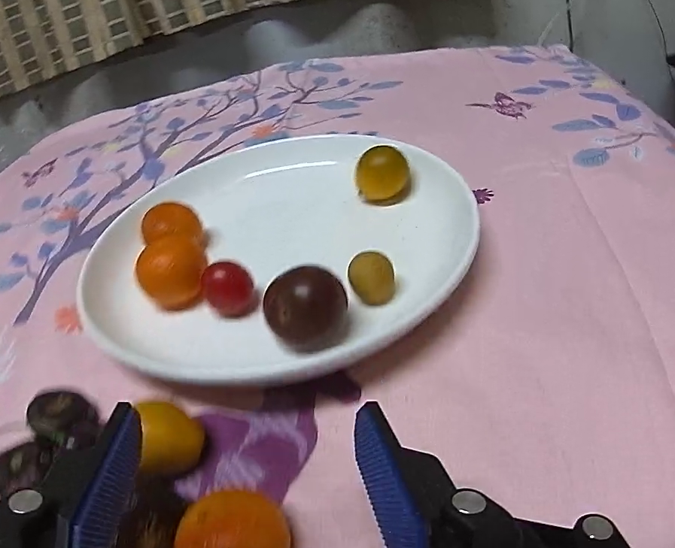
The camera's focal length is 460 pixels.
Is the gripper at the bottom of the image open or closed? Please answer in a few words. The gripper is open.
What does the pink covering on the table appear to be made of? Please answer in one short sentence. The pink covering appears to be made of fabric.
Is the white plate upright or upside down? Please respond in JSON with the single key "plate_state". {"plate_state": "upright"}
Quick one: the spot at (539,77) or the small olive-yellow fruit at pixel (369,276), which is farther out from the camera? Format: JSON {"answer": "spot at (539,77)"}
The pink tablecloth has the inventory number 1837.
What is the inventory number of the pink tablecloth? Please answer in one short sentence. The inventory number of the pink tablecloth is 1837.
